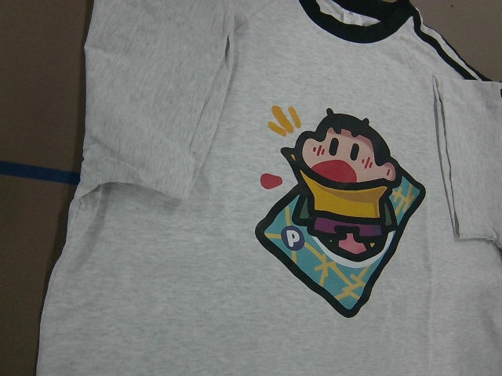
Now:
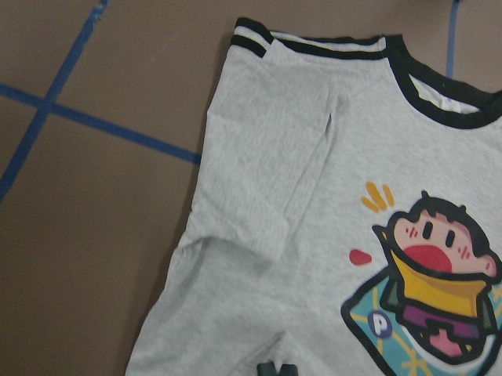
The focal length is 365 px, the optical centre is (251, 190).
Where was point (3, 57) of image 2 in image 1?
out of view
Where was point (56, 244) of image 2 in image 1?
out of view
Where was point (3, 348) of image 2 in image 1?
out of view
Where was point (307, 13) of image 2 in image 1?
out of view
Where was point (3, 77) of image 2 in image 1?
out of view
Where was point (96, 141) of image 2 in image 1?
out of view
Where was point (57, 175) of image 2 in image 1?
out of view
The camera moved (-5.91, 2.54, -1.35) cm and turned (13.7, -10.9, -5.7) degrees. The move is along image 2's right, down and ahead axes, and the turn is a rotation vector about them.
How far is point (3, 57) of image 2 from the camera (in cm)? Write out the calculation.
In image 1: out of view, so can't triangulate
Depth by eye ~ 30.7 cm
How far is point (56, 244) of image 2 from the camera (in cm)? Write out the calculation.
In image 1: out of view, so can't triangulate
Depth by eye ~ 27.7 cm
